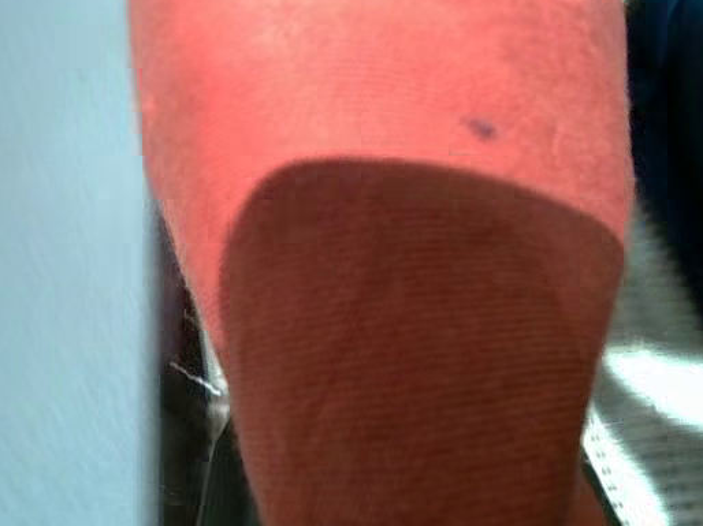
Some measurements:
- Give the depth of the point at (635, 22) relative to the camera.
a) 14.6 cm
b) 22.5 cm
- b
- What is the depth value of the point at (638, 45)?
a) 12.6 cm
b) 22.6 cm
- b
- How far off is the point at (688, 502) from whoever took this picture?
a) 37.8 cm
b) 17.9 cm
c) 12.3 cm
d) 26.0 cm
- b
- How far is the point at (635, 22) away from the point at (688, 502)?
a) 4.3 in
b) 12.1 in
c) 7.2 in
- c
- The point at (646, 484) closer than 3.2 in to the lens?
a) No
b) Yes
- a
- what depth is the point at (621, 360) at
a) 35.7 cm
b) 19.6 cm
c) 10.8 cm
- b
